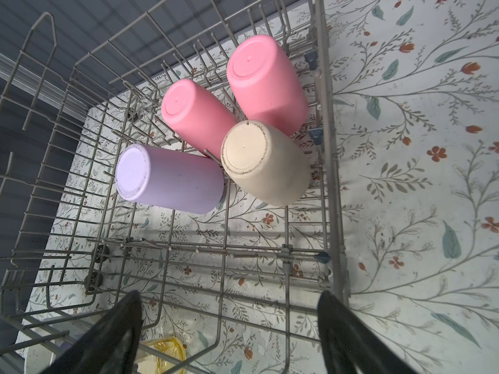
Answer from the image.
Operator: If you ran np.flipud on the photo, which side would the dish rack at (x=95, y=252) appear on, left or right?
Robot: left
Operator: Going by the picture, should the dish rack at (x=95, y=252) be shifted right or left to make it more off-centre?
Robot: left
